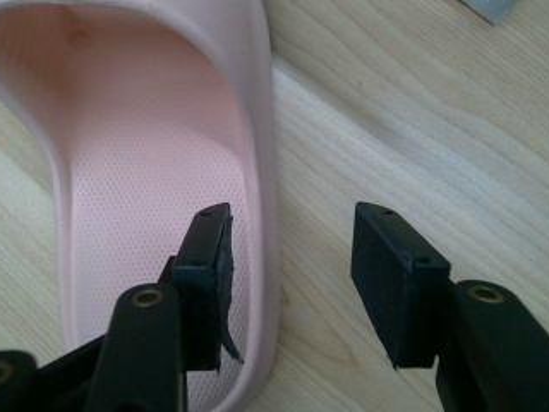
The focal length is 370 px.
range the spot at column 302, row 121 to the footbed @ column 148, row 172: 7.7 cm.
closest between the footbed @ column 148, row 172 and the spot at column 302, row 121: The footbed @ column 148, row 172.
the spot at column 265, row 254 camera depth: 14.6 cm.
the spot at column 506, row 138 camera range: 18.0 cm.
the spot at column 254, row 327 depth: 14.1 cm.
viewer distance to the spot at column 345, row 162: 17.8 cm.
